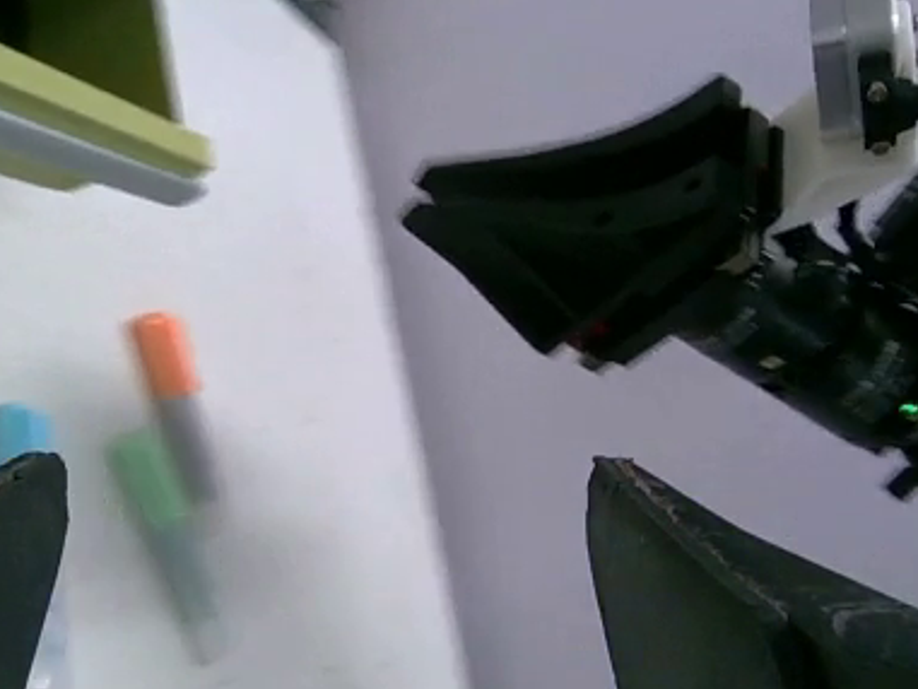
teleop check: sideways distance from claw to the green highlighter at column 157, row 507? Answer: 0.087 meters left
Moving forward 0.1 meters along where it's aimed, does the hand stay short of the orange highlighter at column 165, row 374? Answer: Yes
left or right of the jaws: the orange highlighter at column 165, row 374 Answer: Left
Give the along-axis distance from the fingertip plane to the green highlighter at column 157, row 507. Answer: About 0.147 meters
